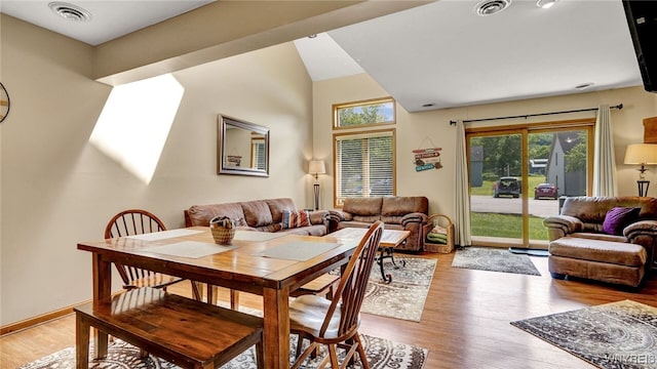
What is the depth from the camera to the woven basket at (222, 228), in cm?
171.7
